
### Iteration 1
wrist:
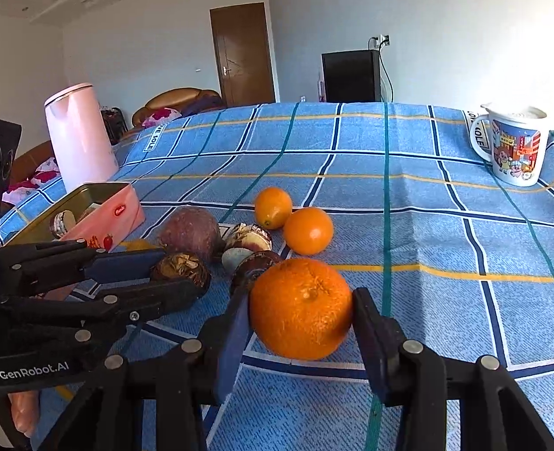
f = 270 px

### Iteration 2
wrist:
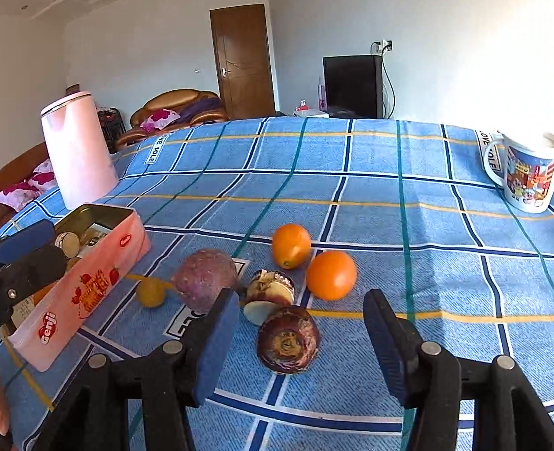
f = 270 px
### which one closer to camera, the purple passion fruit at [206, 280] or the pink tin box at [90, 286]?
The purple passion fruit

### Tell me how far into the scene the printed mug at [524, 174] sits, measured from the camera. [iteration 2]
0.22 metres

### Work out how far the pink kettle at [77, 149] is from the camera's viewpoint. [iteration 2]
0.39 metres

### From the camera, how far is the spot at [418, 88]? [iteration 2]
1.23 metres

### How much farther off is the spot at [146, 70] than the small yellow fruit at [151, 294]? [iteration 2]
3.14 metres

